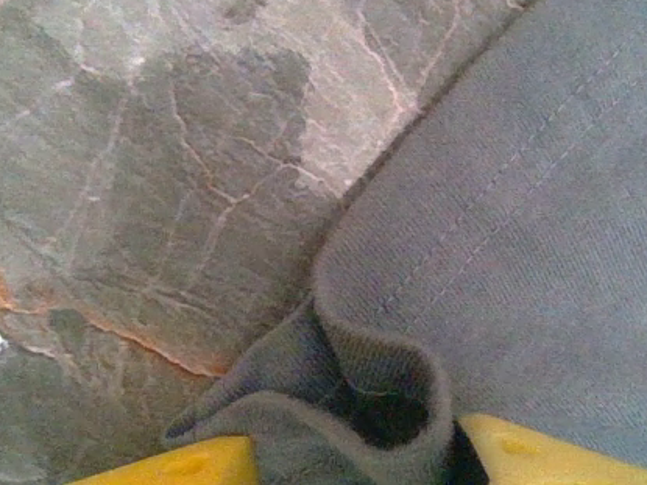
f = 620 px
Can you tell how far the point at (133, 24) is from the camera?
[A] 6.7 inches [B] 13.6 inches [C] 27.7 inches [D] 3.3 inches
D

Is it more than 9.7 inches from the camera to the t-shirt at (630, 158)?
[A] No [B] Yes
A

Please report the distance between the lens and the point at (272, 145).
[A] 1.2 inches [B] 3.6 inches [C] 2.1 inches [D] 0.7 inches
B

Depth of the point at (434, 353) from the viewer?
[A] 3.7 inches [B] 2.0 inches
A

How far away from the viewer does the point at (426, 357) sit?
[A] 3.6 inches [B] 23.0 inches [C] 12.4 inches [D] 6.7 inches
A

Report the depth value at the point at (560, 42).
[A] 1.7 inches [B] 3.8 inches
B

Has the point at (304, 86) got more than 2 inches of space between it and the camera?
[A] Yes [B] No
A

